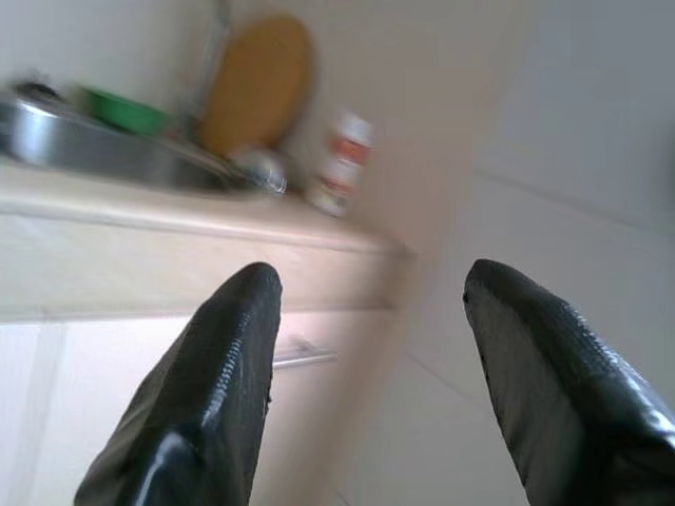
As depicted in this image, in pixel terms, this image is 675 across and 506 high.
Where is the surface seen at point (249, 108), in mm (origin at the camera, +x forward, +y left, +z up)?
(804, 165, 263)

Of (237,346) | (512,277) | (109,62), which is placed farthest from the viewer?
(109,62)

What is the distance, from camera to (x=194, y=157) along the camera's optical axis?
732mm

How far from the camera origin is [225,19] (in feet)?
2.799

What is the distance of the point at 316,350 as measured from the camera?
49.5 centimetres

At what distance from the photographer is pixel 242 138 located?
79.7cm

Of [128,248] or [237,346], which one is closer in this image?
[237,346]

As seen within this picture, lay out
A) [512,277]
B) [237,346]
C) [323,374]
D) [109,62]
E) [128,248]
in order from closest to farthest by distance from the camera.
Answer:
1. [237,346]
2. [512,277]
3. [128,248]
4. [323,374]
5. [109,62]

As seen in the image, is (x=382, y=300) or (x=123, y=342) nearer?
(x=123, y=342)

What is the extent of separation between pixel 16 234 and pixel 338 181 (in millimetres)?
402

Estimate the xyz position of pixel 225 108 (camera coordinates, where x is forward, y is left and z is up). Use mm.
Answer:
(826, 217, 270)

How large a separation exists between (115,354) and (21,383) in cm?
6.0

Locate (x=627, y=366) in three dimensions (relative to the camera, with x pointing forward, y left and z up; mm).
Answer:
(61, -42, -17)

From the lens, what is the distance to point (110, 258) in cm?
29.8

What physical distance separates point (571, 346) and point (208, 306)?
0.058 metres

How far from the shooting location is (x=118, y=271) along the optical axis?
307 mm

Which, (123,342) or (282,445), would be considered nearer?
(123,342)

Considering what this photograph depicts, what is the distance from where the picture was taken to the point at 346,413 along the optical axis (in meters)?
0.591

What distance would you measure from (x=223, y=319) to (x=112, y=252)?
268 mm

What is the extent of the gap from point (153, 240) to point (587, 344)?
305mm

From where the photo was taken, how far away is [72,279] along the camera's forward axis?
0.947ft

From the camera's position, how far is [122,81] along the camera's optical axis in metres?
0.797

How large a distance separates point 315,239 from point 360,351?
0.633ft
